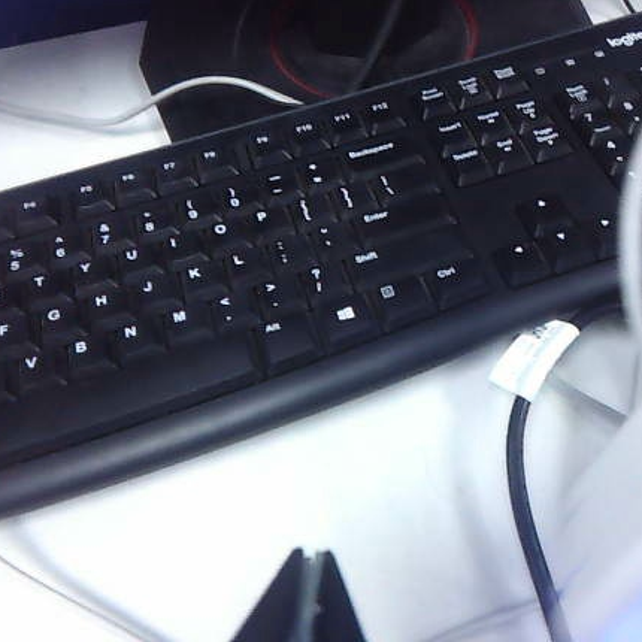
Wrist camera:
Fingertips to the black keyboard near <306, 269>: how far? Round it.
7 in
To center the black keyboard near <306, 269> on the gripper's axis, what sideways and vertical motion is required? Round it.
left: 1 in, down: 2 in
